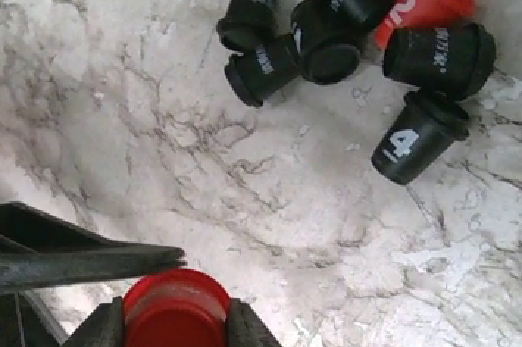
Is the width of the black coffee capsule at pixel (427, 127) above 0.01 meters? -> Yes.
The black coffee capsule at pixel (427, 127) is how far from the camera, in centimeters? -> I'd say 27.2 centimeters.
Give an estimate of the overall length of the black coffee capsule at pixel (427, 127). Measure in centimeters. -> I'd say 4.6 centimeters.
